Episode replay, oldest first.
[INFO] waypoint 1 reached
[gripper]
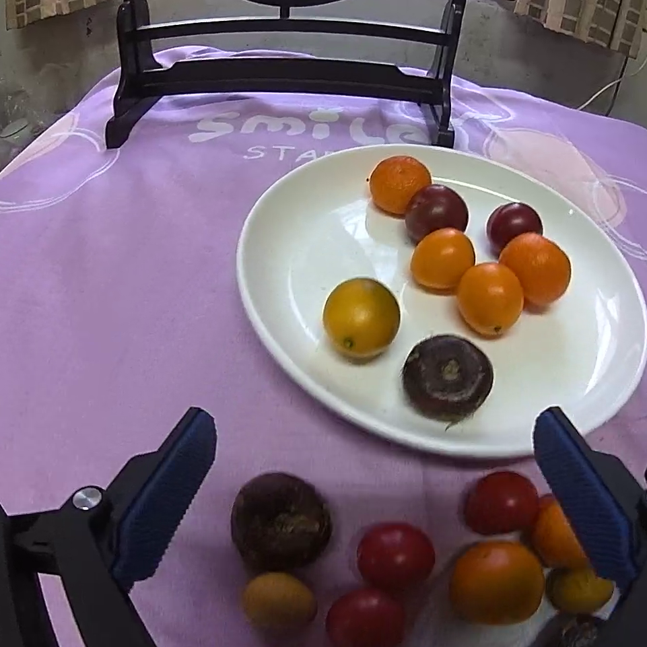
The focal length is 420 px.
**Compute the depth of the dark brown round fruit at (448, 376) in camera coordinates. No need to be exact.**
19 centimetres

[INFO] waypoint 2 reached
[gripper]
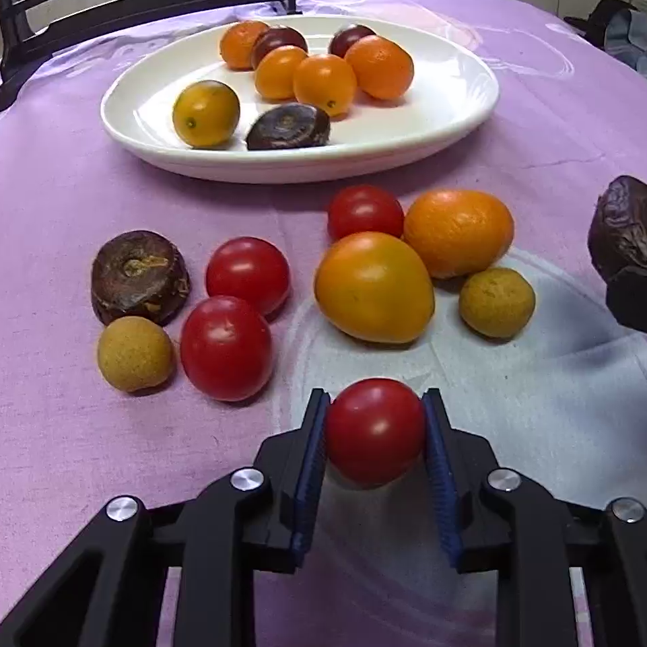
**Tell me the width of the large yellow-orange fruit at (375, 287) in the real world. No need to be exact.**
4 centimetres

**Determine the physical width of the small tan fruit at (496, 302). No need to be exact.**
3 centimetres

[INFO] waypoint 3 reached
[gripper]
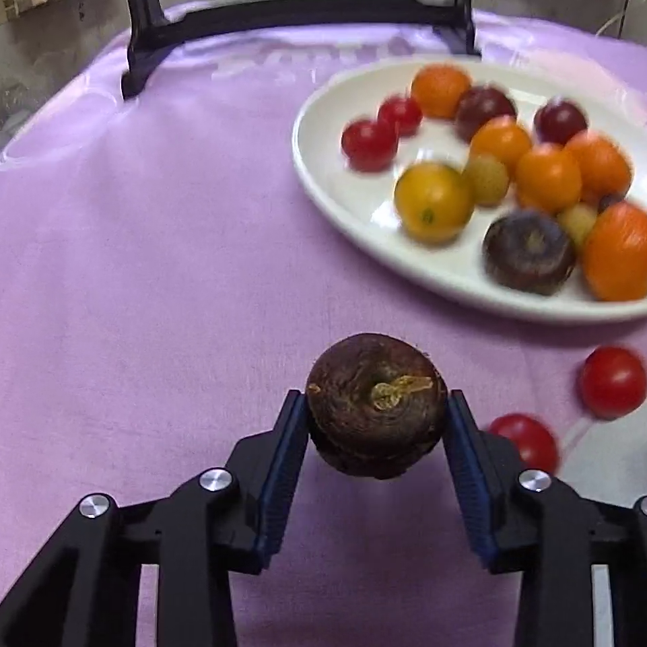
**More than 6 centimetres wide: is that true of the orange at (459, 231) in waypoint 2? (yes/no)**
no

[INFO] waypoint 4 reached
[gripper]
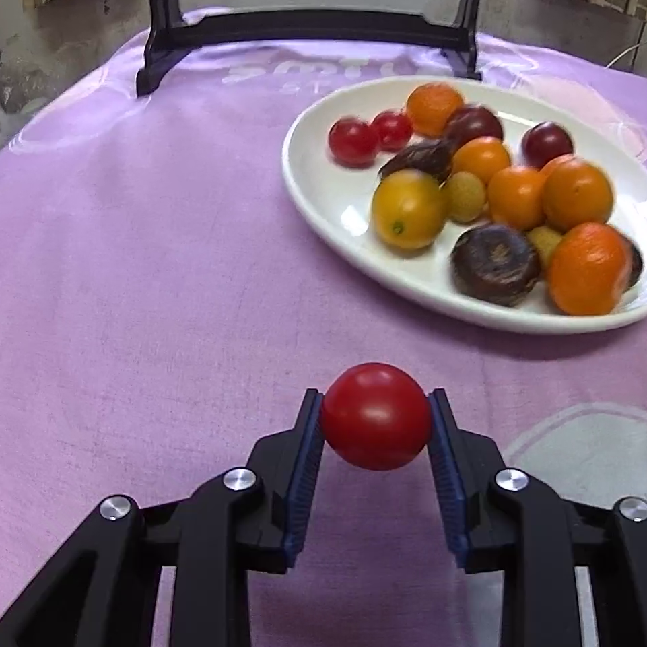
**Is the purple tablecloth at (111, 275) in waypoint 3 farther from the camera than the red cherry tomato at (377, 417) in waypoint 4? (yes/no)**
yes

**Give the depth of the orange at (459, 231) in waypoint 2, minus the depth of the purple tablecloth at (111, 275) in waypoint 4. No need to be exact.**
-4 centimetres

